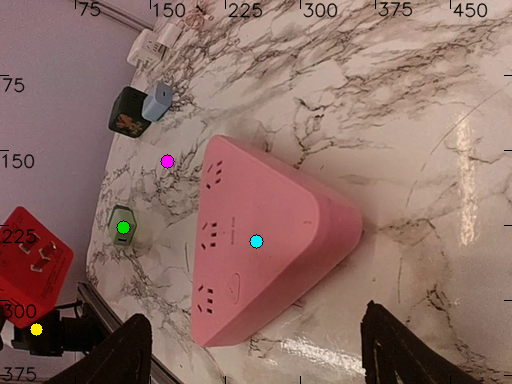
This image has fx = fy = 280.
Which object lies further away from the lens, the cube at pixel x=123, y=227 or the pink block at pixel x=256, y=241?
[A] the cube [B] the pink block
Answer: A
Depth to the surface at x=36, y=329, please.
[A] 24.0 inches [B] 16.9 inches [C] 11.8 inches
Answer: C
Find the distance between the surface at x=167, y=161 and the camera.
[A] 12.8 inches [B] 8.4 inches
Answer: A
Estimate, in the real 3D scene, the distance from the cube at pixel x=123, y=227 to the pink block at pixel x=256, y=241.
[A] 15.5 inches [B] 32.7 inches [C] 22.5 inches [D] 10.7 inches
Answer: D
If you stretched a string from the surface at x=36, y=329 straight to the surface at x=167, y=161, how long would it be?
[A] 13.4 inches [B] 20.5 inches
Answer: A
